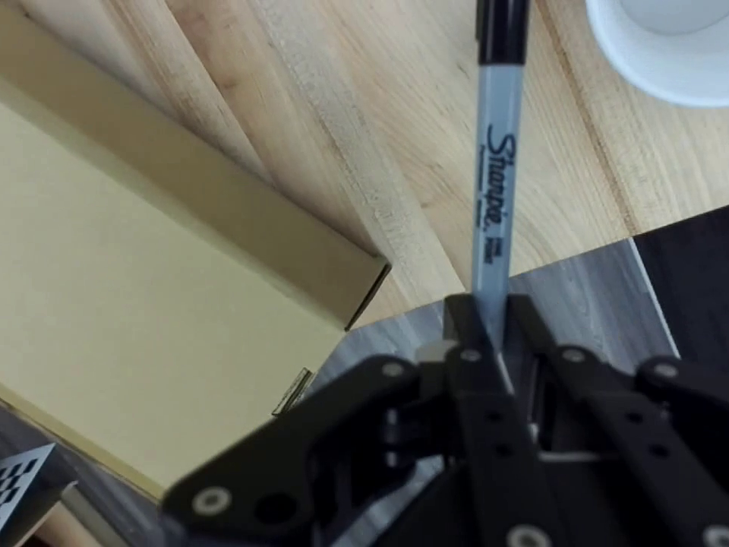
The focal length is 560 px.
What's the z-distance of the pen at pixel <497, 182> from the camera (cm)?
14.6 cm
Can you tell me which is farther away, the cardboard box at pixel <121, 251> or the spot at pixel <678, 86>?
The cardboard box at pixel <121, 251>
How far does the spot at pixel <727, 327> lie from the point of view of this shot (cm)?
116.4 cm
